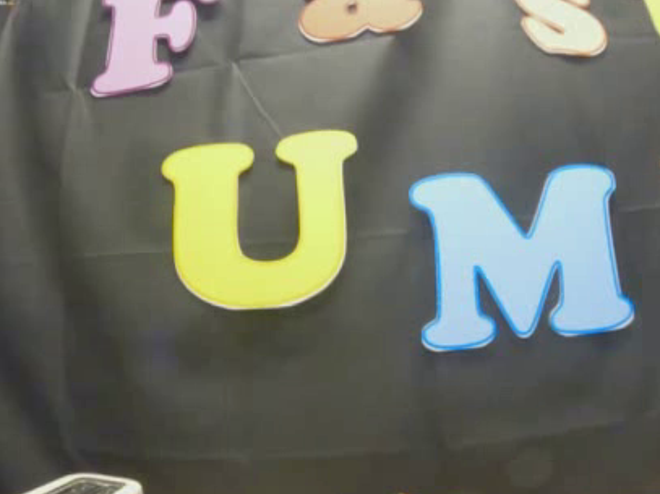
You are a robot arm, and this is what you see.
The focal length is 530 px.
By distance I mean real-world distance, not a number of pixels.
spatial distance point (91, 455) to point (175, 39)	38.5 inches
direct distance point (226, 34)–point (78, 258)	23.8 inches
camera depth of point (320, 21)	38.6 inches
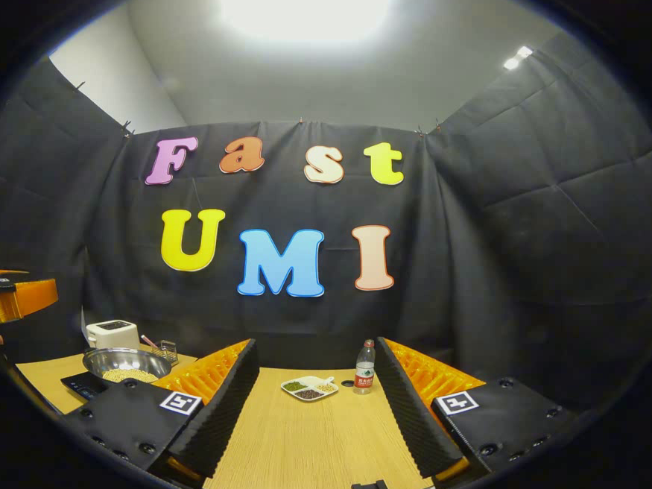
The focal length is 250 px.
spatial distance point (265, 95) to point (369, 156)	69.3 inches
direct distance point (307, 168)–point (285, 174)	4.3 inches
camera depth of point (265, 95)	79.9 inches
